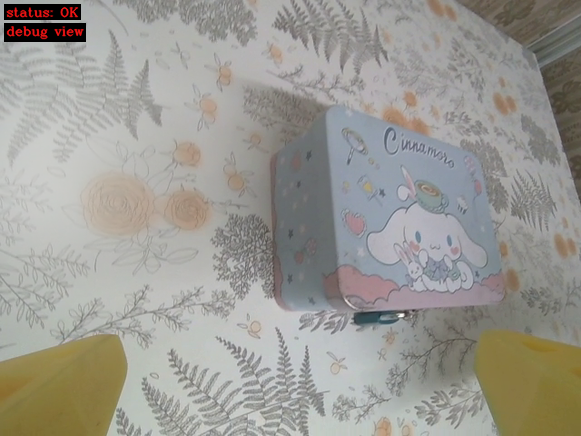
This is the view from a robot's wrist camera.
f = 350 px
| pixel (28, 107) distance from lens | 19.8 cm |
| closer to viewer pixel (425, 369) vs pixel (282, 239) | pixel (282, 239) |
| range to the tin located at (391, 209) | 22.8 cm |
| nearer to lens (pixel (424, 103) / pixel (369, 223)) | pixel (369, 223) |
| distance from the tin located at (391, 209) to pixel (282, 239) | 7.7 cm |
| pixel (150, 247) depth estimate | 21.4 cm |
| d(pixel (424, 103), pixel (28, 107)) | 39.3 cm |
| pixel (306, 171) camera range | 23.2 cm |
